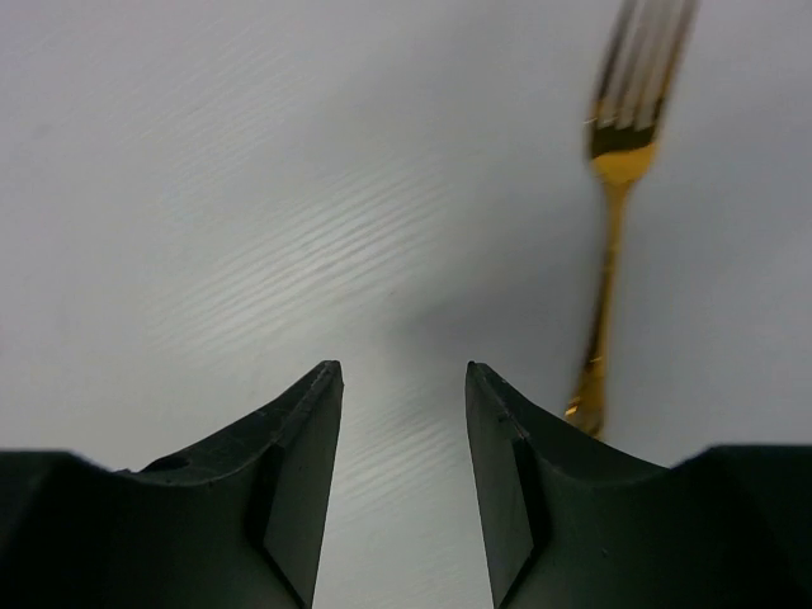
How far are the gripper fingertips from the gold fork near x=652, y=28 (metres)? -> About 0.157 m.
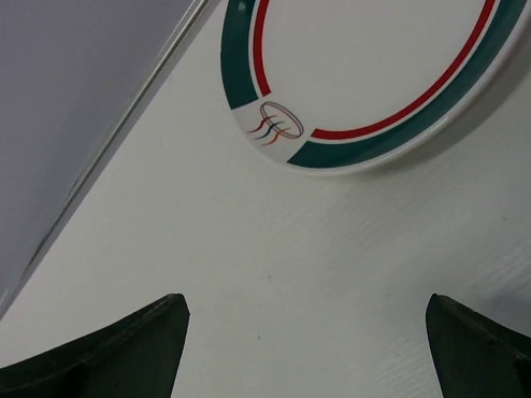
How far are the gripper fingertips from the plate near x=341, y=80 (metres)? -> About 0.164 m.
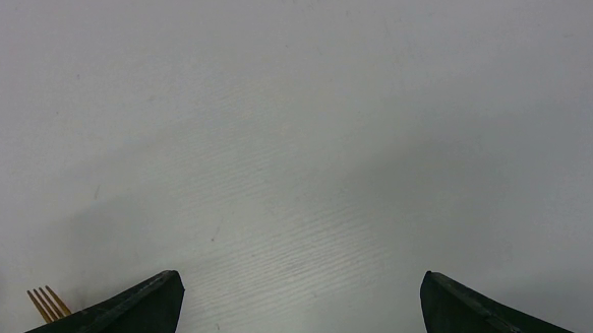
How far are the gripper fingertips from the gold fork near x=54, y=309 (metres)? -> About 0.288 m.
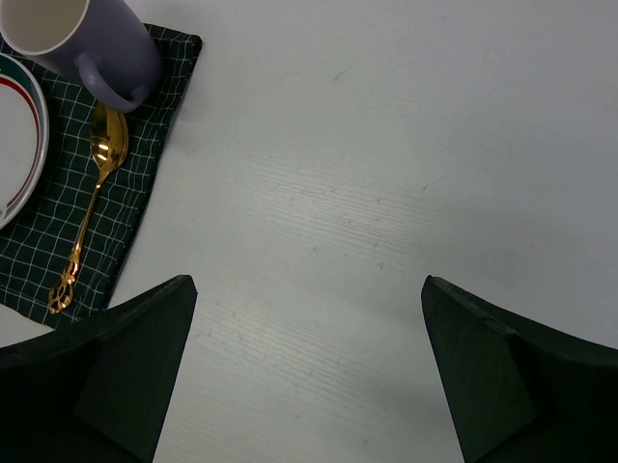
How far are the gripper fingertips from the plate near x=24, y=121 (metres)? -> About 0.387 m.
